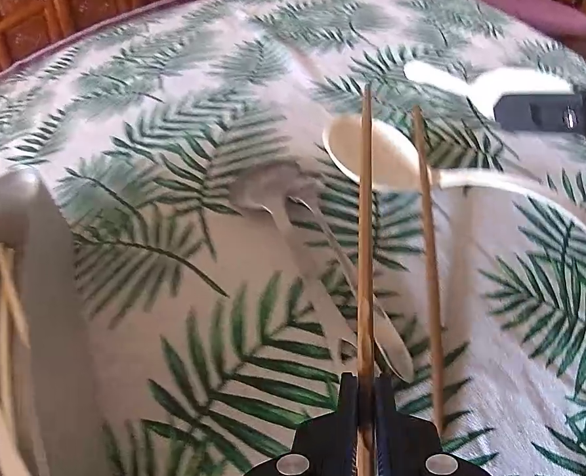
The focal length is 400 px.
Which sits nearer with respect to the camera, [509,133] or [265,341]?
[265,341]

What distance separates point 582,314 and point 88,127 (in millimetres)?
384

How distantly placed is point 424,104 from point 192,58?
0.777 ft

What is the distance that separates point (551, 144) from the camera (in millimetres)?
253

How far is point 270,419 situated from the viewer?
148 mm

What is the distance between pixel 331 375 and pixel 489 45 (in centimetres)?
40.2

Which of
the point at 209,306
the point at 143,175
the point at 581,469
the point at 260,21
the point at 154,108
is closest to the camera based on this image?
the point at 581,469

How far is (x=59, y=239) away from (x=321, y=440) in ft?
0.589

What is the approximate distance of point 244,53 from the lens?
369 mm

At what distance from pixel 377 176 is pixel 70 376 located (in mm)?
181

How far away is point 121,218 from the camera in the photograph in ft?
0.761

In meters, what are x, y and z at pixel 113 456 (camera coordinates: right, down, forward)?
(-0.081, 0.088, 0.141)

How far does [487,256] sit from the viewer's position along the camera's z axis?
0.623 ft

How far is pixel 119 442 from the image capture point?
0.146 meters

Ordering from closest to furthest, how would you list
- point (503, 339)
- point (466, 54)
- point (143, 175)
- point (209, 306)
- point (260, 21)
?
point (503, 339)
point (209, 306)
point (143, 175)
point (466, 54)
point (260, 21)

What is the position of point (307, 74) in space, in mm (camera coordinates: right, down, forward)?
(8, -140, 326)

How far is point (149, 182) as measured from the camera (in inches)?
9.85

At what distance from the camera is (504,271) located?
0.600 feet

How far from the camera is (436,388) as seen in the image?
149 millimetres

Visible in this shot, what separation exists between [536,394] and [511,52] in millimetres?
381

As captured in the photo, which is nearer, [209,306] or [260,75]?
[209,306]

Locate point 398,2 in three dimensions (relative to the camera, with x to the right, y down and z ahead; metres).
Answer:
(0.127, -0.327, 0.473)

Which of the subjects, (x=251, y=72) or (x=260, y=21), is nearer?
(x=251, y=72)
